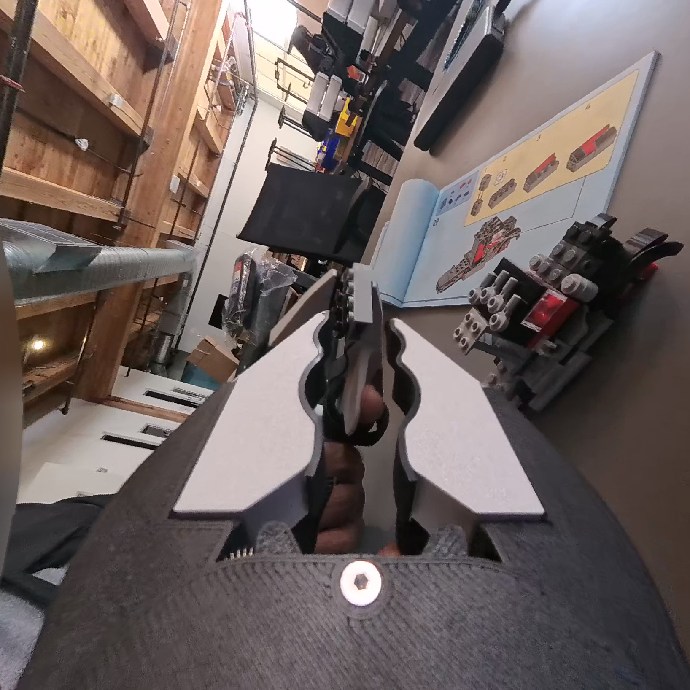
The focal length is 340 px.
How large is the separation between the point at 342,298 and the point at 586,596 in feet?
0.416

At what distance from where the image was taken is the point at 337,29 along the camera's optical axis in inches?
38.92

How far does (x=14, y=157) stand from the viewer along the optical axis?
11.117 ft

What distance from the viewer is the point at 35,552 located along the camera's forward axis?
0.263 meters

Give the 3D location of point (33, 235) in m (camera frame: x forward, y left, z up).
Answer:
(2.616, 2.243, 0.792)

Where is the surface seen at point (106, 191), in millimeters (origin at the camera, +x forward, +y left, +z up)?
(5023, 3321, 2154)

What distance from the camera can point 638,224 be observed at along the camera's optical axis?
13.9 cm

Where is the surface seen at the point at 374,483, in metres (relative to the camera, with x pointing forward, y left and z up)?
(0.283, -0.026, -0.117)

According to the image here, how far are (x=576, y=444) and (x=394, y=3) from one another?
1.723m

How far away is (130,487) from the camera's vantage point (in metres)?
0.069

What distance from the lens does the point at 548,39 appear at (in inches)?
9.87

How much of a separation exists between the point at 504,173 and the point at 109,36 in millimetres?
5751

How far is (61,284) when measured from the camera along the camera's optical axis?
3061 millimetres

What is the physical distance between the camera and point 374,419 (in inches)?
6.84

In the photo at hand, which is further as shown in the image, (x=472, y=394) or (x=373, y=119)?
(x=373, y=119)

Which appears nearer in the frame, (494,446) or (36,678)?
(36,678)

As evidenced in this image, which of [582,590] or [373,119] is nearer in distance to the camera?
[582,590]

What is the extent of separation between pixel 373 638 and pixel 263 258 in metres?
1.988

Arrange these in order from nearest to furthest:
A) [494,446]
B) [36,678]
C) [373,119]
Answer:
1. [36,678]
2. [494,446]
3. [373,119]

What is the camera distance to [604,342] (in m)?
0.136

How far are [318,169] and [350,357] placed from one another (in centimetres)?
328.5

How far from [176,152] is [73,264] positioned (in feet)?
10.002

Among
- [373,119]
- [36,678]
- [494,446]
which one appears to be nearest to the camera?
[36,678]
